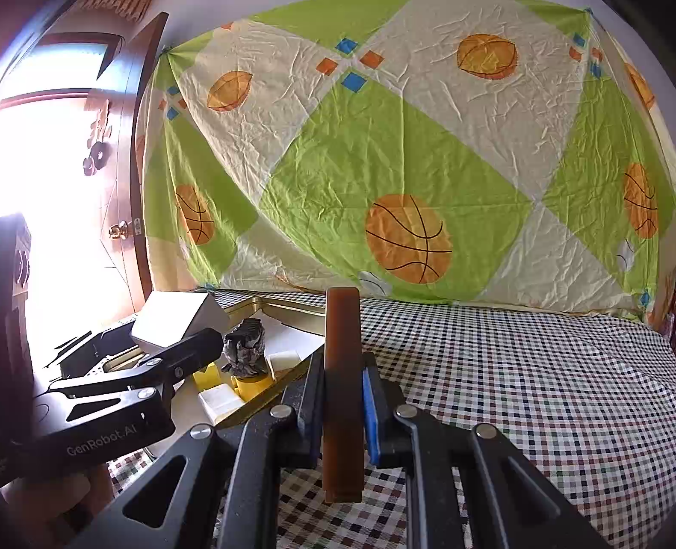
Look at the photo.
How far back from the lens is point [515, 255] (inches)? 15.0 in.
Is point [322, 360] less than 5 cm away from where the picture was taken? nope
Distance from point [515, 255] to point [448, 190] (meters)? 0.163 m
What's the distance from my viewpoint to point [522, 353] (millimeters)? Somewhere near 286 mm.
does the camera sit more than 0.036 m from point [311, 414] yep
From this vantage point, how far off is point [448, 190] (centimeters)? The depth is 39.6 cm.
